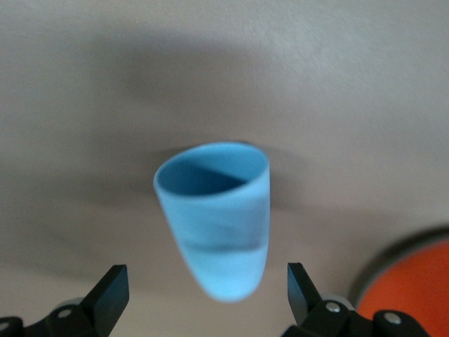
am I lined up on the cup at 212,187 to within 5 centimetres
yes

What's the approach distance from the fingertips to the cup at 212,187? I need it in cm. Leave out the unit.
5.4

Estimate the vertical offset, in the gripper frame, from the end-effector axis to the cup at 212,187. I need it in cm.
up 4.0

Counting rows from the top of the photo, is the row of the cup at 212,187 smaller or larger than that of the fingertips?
smaller

